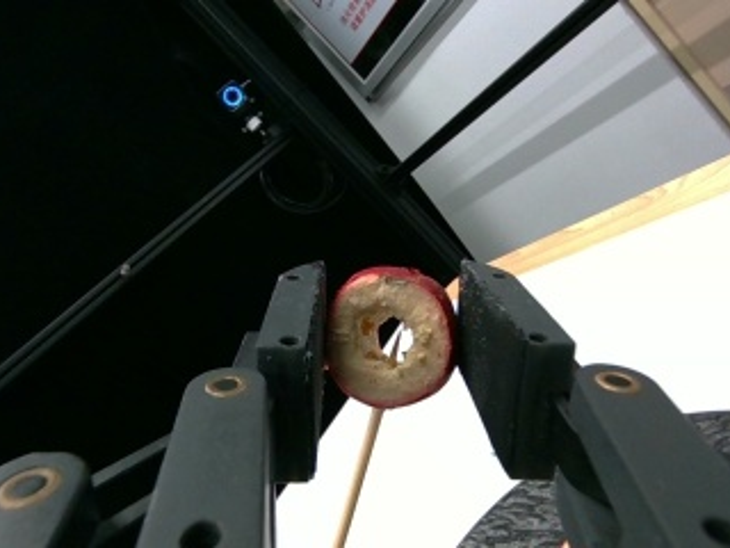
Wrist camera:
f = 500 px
| point 28,167 distance from viewpoint | 1.2 meters |
| estimated 3D distance, point 639,62 to the skewer at pixel 361,469 | 1.3 meters |
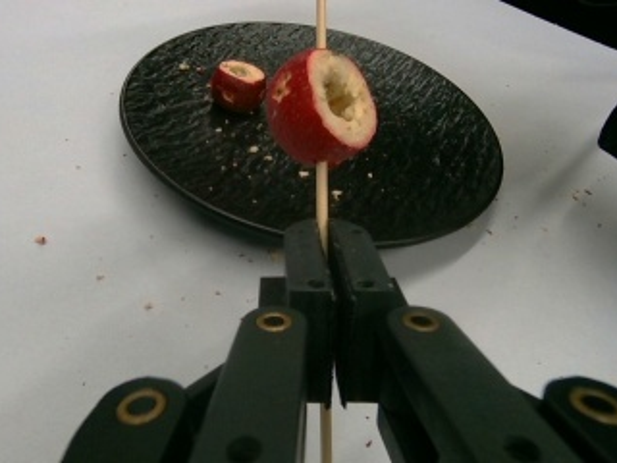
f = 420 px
| the cored red fruit at pixel 321,107 distance from viewpoint | 0.1 meters |
| estimated 3D distance, point 89,296 to the black textured plate at pixel 430,164 | 0.2 meters |
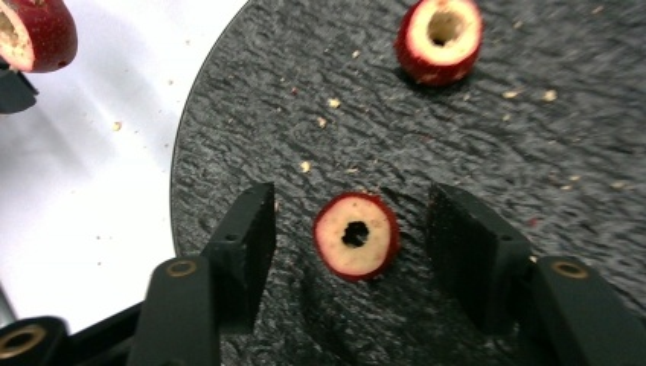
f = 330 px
| point 38,125 distance from viewpoint | 0.2 meters |
| estimated 3D distance, the plate at pixel 305,92 to point 25,156 | 0.2 meters |
